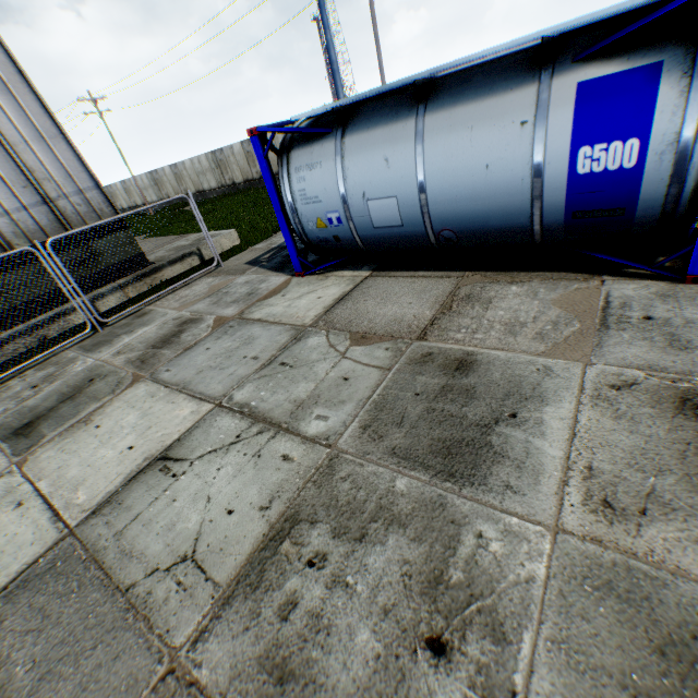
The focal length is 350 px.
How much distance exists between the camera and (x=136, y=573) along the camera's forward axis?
9.56 ft

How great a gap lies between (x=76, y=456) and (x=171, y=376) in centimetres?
161

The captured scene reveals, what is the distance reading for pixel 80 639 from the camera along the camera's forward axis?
258cm

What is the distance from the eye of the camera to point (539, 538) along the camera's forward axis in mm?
2400

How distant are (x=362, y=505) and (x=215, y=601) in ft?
4.19

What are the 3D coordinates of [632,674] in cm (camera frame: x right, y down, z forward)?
(144, 166, 178)

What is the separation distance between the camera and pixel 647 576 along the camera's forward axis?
2090 mm

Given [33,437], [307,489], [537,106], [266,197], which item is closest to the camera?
[307,489]

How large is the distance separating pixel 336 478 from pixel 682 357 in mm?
3561

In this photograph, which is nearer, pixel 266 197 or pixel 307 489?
pixel 307 489

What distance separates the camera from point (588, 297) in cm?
465

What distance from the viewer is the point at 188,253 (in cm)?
1146

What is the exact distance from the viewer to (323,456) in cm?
347

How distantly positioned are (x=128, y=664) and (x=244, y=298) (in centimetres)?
645

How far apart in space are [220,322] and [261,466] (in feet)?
13.9

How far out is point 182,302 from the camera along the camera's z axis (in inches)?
342

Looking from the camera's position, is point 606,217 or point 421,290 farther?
point 421,290

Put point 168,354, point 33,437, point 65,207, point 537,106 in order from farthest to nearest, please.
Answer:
1. point 65,207
2. point 168,354
3. point 33,437
4. point 537,106

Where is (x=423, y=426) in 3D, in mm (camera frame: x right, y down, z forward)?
(744, 776, 3475)

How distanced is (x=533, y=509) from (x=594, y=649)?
809mm

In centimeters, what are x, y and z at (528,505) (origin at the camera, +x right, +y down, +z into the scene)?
(134, 117, 260)

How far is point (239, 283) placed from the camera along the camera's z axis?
891cm

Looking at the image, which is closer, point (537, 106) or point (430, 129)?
point (537, 106)
